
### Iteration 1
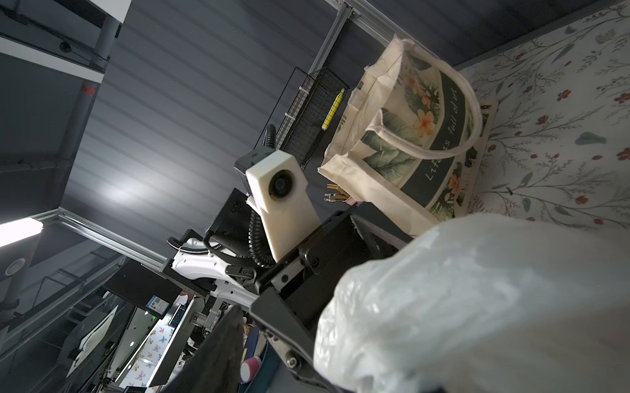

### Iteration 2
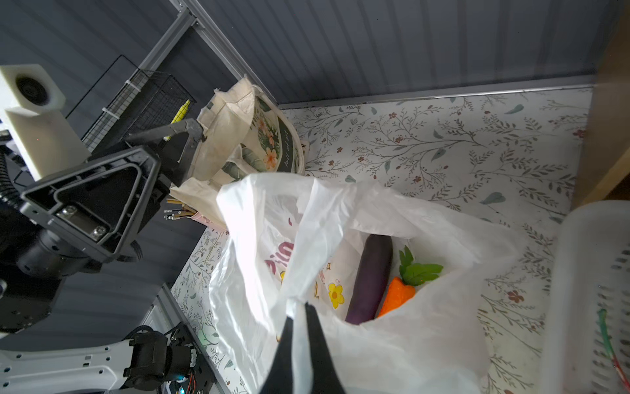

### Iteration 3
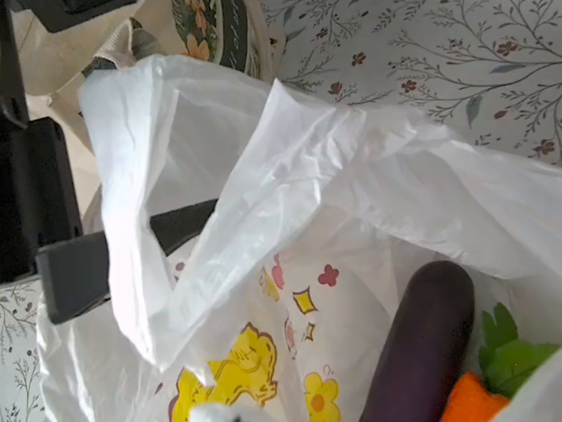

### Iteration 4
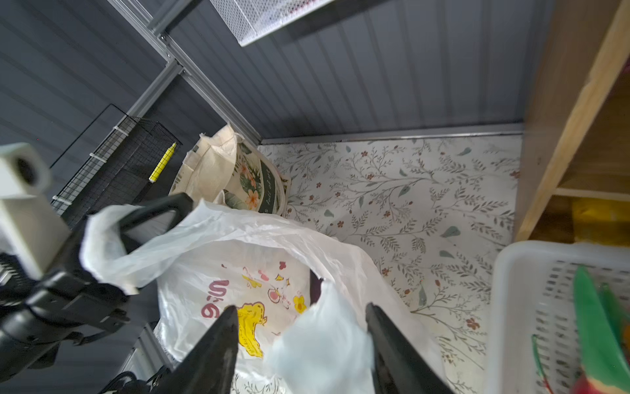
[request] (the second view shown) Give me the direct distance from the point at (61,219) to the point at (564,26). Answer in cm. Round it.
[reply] 64 cm.
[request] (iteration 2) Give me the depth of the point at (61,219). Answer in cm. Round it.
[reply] 15 cm.
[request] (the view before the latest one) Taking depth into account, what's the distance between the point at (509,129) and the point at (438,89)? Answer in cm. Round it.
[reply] 8 cm.
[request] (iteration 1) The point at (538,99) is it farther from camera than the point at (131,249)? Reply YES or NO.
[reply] NO.
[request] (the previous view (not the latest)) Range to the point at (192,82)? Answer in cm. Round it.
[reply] 18 cm.
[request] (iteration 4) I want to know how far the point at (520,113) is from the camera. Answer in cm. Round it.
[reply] 42 cm.
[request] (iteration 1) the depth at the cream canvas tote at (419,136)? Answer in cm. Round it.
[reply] 35 cm.
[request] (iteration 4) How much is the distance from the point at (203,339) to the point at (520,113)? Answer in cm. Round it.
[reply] 60 cm.
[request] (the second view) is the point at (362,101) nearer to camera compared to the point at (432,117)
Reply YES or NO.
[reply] NO.
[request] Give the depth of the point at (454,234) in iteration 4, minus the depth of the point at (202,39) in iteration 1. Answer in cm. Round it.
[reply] -30 cm.
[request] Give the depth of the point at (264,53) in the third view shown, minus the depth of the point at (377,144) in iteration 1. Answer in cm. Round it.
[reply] 17 cm.
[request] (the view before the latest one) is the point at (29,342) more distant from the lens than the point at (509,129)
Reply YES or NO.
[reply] YES.
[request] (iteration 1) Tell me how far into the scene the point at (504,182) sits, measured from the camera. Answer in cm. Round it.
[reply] 36 cm.
